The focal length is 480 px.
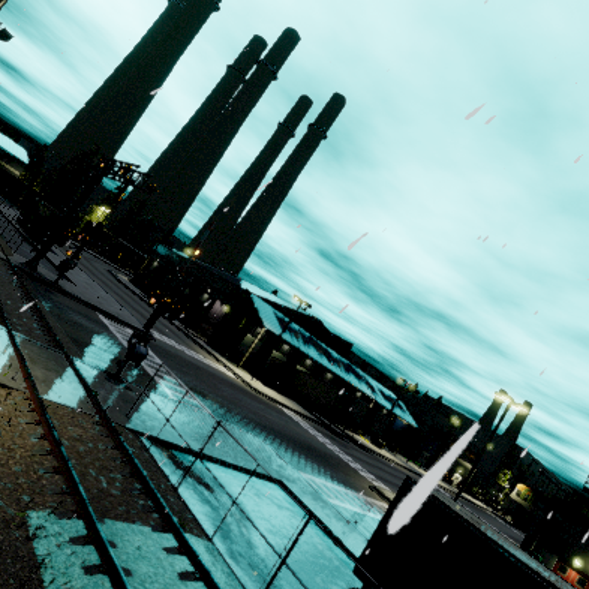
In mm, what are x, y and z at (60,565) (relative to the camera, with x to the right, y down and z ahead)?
(-3610, 4249, 7683)

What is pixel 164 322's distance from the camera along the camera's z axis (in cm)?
5472

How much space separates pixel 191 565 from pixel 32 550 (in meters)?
3.12

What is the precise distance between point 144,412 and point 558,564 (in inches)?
1574

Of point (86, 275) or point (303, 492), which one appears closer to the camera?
point (303, 492)

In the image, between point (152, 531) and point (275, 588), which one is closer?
point (152, 531)

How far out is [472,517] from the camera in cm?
1253

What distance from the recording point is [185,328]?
5917 centimetres

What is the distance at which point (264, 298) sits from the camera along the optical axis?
59374 millimetres

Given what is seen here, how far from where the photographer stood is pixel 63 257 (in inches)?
2135

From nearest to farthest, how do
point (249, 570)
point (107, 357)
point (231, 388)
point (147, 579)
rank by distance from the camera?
point (147, 579)
point (249, 570)
point (107, 357)
point (231, 388)

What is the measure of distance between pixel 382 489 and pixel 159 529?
26.3 metres

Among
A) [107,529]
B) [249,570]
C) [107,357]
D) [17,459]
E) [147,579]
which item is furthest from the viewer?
[107,357]

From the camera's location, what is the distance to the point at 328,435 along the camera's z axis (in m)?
47.2

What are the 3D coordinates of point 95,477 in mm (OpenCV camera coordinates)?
(-4358, 4070, 10884)

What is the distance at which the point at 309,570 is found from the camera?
46.0ft

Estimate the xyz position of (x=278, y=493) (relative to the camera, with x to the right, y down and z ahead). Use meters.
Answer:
(-0.61, 8.17, 19.45)

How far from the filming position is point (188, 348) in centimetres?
4568

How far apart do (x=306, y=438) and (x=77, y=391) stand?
23.8m

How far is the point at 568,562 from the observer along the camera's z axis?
38491mm

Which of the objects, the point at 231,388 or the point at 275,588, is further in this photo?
the point at 231,388

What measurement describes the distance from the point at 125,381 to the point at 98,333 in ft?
28.3

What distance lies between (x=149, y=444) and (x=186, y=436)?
2567mm
